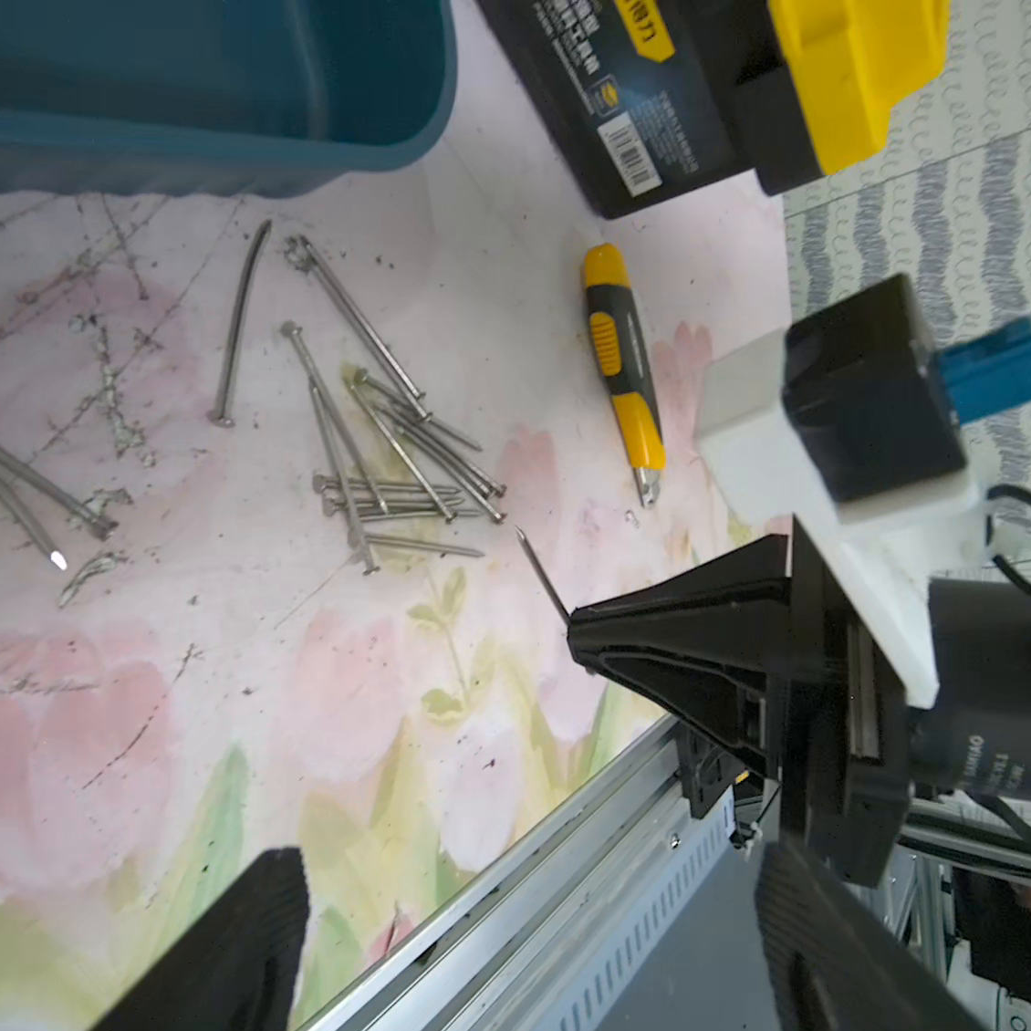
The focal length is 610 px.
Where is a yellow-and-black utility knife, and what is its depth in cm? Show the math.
Location: (619, 348)
Endpoints: (596, 248), (654, 502)
Apparent span = sqrt((654 - 596)**2 + (502 - 248)**2) = 261 px
Actual span ~ 15.4 cm
Depth = focal length * actual span / apparent span = 610 * 15.4 / 261 = 36.0 cm
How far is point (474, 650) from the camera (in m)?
0.30
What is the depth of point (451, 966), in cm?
28.4
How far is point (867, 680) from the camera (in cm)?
16.2
